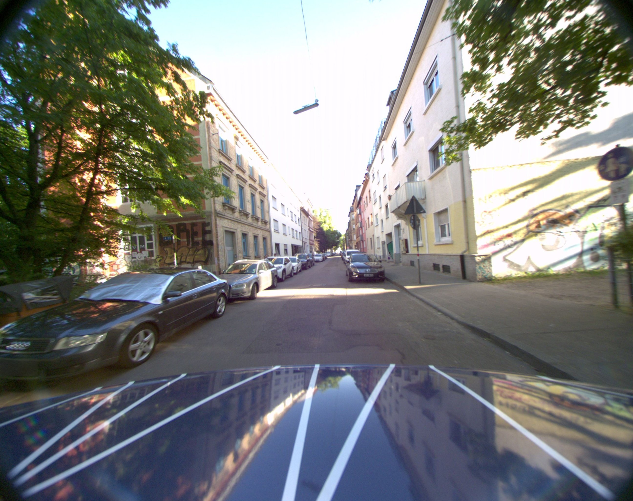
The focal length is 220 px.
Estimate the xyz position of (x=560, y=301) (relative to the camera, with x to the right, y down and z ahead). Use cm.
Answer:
(581, 116, 533)

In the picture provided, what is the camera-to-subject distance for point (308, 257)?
23.9 meters

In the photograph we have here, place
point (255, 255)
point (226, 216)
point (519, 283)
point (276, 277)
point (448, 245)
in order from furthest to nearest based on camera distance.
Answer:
point (255, 255) > point (226, 216) > point (276, 277) > point (448, 245) > point (519, 283)

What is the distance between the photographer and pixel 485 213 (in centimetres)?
771

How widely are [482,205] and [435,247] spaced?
12.1 ft

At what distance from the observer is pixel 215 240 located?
1315 centimetres

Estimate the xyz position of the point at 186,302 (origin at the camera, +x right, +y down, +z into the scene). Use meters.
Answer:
(-2.75, 1.04, 4.65)

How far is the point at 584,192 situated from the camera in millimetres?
7341

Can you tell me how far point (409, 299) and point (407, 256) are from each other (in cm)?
882

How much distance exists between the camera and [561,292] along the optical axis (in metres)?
5.96

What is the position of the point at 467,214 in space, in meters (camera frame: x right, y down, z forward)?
(5.54, -1.41, 8.23)

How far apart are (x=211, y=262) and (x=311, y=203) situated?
161 feet

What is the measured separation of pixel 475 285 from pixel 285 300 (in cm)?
678

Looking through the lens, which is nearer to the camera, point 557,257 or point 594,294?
point 594,294

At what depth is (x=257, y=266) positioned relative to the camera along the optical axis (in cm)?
945

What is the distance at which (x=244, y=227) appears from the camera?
675 inches

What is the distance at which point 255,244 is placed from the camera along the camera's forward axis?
19.9 m

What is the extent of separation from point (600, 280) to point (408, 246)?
9.18 m

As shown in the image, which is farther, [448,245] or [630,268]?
[448,245]

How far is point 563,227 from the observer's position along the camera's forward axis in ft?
24.4

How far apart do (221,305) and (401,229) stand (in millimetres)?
14189

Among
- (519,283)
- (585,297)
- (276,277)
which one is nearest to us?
(585,297)

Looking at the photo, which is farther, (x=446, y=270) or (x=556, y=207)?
(x=446, y=270)
